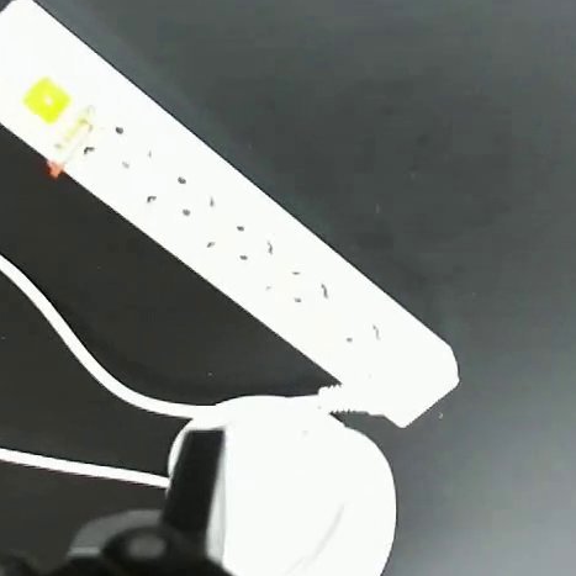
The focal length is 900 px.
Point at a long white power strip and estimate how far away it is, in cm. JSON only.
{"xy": [33, 75], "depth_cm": 45.5}
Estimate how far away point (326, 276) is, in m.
0.527
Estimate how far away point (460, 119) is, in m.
0.500
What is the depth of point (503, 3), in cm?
46.6
